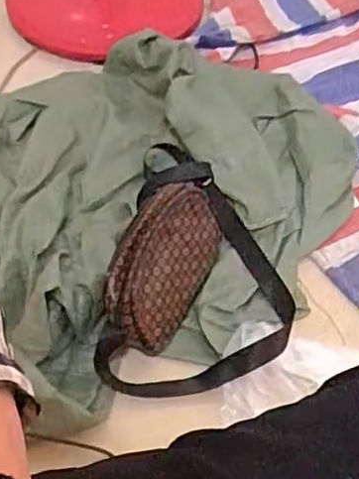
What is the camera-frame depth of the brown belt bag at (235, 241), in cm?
85.0
